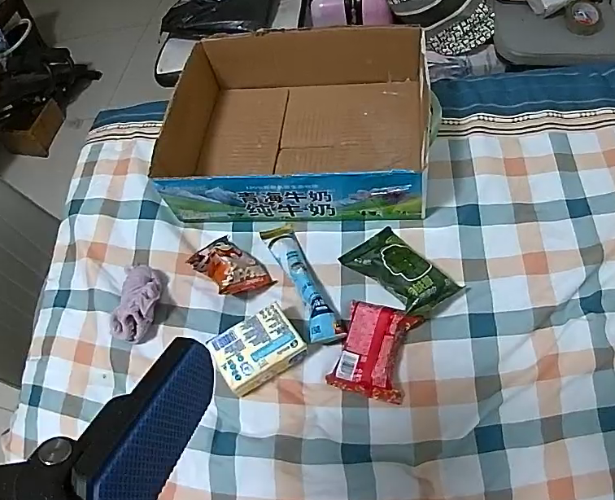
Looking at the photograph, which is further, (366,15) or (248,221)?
(366,15)

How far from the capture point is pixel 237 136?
0.72 meters

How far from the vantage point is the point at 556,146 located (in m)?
0.61

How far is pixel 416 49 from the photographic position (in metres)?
0.65

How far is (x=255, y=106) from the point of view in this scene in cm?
74.0

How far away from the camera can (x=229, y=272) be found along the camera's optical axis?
57.5cm

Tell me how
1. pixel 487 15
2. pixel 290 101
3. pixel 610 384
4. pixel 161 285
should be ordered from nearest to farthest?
pixel 610 384 < pixel 161 285 < pixel 290 101 < pixel 487 15

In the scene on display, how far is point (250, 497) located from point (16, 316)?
754mm

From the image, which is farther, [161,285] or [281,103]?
[281,103]

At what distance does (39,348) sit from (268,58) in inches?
20.84

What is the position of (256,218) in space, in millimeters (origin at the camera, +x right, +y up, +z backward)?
(-65, 38, -636)

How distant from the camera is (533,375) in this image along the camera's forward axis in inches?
19.28

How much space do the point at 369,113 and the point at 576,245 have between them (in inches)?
13.31

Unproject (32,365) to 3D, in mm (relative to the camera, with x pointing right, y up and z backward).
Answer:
(-392, -165, -616)

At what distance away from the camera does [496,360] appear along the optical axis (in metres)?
0.51

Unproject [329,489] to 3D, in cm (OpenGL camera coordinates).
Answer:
(1.2, -24.1, -47.0)

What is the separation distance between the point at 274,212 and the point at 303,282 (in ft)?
0.34

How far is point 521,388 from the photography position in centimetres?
48.7

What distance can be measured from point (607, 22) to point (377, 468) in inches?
50.92

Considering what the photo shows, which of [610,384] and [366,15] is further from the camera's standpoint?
[366,15]

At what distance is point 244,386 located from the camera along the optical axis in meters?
0.51

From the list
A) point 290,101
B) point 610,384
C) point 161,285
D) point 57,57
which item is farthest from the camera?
point 57,57

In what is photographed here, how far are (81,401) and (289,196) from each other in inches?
14.34
